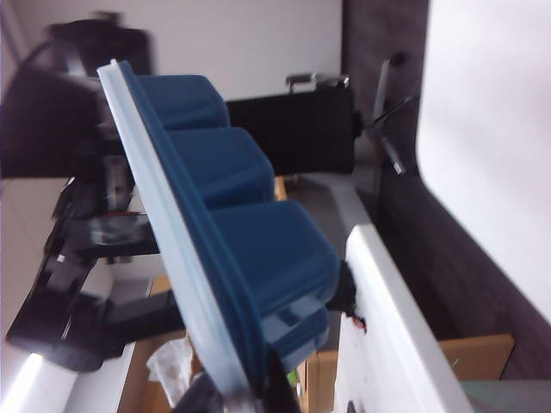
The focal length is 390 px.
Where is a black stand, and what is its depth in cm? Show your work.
Position in the image: (297, 129)
Endpoints: (290, 92), (307, 172)
Size in the image = √((307 - 290)² + (172 - 92)²) = 82 px
Physical size ≈ 37.8 cm
Depth = focal length × physical size / size in the image = 390 × 37.8 / 82 = 179.8 cm
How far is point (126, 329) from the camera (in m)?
0.51
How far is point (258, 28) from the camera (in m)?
2.58
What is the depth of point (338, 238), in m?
2.15
